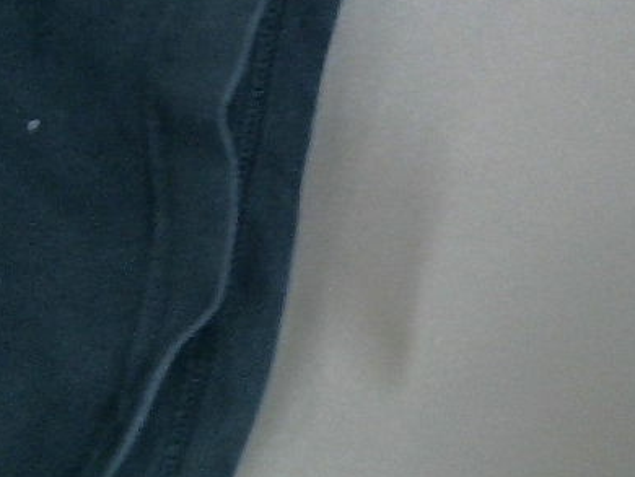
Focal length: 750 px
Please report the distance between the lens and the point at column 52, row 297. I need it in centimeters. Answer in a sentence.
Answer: From the lens, the point at column 52, row 297 is about 17.9 cm away.
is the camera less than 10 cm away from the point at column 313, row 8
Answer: no
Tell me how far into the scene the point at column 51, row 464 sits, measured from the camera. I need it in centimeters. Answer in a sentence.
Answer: Measured from the camera, the point at column 51, row 464 is 18.4 cm away.
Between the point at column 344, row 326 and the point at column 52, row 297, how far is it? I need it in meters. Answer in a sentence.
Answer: A straight line from the point at column 52, row 297 to the point at column 344, row 326 would be 0.077 m long.
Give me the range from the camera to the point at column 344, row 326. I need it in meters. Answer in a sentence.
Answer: Relative to the camera, the point at column 344, row 326 sits at a depth of 0.207 m.
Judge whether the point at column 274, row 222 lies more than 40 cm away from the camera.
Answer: no
